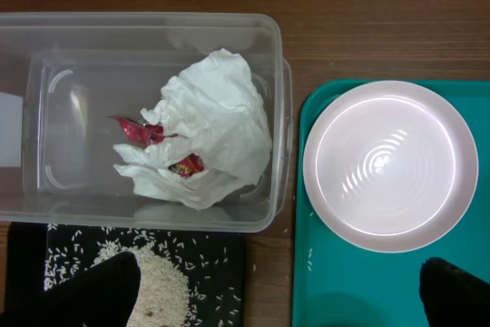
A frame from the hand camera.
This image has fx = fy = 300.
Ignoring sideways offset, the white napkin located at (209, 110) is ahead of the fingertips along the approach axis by 0.246 m.
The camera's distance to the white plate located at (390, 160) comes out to 0.332 m.
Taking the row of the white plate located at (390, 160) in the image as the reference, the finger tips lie below it.
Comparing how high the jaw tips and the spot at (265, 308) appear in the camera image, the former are higher.
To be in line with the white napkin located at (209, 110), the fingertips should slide 0.079 m left.
